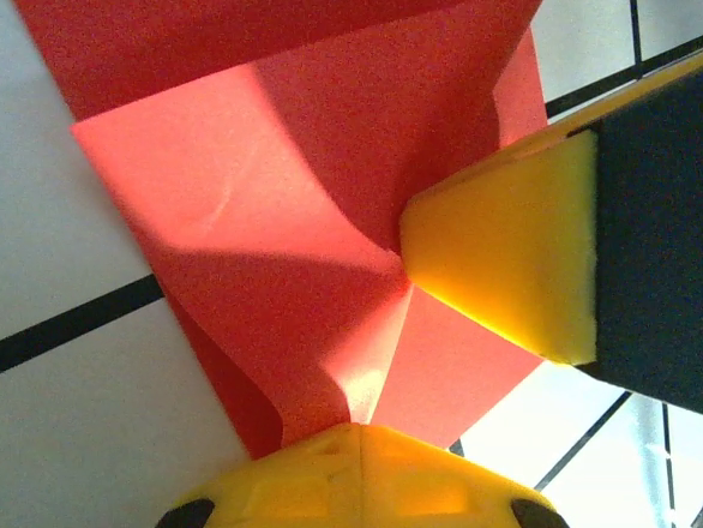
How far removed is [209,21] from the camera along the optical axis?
0.230ft

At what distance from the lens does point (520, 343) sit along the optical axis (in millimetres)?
74

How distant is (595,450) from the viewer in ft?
0.498

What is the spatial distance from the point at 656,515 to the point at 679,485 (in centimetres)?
2.0

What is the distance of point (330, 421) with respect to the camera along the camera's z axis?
89 millimetres

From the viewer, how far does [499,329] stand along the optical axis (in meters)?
0.076

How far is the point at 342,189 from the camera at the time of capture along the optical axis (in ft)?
0.278

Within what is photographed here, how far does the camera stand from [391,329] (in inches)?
3.74

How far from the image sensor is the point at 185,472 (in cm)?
7.6

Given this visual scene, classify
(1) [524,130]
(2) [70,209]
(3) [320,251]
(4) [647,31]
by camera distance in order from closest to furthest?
(2) [70,209], (3) [320,251], (1) [524,130], (4) [647,31]

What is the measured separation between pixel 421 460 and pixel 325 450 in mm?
16

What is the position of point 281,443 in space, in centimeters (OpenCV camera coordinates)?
(-1.3, 3.2, 8.4)

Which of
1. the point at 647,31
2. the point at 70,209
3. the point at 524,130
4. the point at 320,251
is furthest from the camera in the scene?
the point at 647,31

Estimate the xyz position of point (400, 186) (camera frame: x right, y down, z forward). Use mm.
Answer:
(9, -15, 92)

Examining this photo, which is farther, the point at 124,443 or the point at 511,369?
the point at 511,369

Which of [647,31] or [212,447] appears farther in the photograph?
[647,31]

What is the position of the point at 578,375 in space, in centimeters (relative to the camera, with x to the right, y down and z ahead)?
(6.8, 3.3, 14.0)

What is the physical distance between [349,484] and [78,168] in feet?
0.189

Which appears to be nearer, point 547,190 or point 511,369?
point 547,190

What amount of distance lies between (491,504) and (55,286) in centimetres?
6.5

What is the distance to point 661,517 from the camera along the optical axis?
19.0cm

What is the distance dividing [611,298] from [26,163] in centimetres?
7.8

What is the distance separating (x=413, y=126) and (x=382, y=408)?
5.7cm
